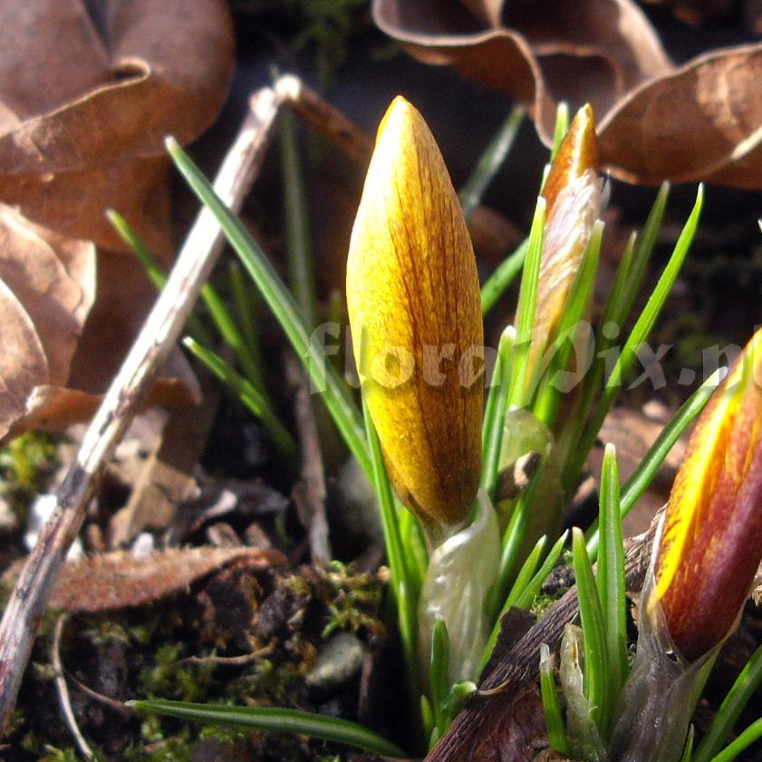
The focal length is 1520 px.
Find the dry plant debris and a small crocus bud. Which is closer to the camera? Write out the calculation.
Dry plant debris: pixel (145, 574), depth ≈ 13.0 cm
Small crocus bud: pixel (417, 322), depth ≈ 10.6 cm
Comparison: 10.6 < 13.0
Closer to the camera: small crocus bud
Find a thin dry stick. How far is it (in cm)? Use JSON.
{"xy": [313, 465], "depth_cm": 14.1}
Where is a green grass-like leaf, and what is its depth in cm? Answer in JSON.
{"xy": [281, 308], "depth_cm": 12.8}
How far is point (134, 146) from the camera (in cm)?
14.6
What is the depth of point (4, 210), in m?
0.140
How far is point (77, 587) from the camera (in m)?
0.129
